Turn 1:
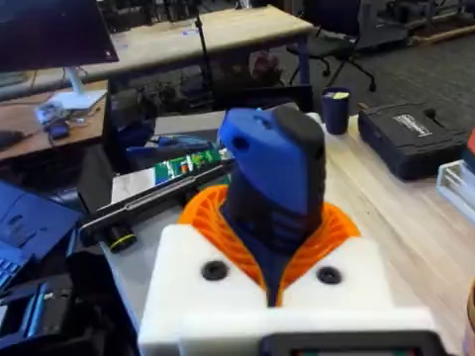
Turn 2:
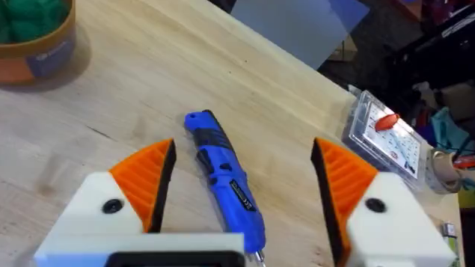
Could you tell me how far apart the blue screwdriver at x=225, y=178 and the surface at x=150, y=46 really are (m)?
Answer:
0.24 meters
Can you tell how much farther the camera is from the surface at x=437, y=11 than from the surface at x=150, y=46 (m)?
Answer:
2.47 meters
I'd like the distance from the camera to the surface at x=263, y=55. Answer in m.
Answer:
0.53 meters
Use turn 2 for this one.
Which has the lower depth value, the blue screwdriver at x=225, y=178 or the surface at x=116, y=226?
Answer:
the surface at x=116, y=226
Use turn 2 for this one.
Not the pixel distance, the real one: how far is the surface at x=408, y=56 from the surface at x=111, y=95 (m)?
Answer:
2.60 meters
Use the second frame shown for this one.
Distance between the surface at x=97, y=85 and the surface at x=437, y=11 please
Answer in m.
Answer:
3.67 meters
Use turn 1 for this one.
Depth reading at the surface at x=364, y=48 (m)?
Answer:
3.78 meters
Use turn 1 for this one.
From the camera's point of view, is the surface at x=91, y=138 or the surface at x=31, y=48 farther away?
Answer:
the surface at x=31, y=48
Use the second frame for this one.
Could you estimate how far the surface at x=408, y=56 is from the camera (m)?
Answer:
2.30 meters
